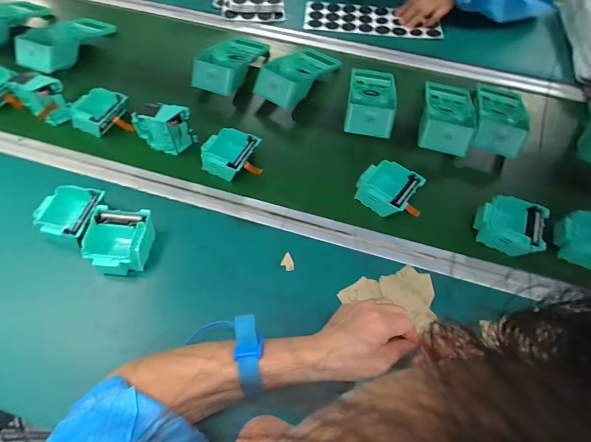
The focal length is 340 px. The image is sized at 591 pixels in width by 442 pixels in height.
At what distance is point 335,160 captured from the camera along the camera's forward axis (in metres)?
0.565

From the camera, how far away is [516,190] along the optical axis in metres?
0.709

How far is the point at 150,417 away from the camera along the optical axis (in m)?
0.273

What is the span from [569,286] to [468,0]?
1.939 ft

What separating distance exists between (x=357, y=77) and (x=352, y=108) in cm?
13.3

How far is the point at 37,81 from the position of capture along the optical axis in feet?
1.737

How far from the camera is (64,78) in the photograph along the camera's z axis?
0.639 meters

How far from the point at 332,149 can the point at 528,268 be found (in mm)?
337

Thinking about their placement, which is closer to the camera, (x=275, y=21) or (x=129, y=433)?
(x=129, y=433)

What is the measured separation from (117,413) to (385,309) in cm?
25.1

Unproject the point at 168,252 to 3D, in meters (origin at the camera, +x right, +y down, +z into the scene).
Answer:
(-0.176, 0.043, 0.464)

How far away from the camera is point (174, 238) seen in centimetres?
47.2

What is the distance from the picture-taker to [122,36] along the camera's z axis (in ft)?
2.404

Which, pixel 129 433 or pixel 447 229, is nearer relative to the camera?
pixel 129 433

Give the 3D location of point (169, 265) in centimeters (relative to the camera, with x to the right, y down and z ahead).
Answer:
(-17.2, 6.1, 45.9)

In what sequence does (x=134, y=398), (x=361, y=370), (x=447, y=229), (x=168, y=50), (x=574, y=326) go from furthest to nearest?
(x=168, y=50)
(x=447, y=229)
(x=574, y=326)
(x=361, y=370)
(x=134, y=398)

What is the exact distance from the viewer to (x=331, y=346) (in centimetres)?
33.0

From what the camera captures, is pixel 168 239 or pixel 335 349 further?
pixel 168 239

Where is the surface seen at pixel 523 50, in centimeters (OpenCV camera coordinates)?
(52.1, -39.1, 76.8)

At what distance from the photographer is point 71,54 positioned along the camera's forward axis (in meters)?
0.634

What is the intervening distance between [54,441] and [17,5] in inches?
36.15

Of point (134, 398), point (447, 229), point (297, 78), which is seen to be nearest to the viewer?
point (134, 398)

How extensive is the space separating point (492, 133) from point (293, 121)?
0.333 metres
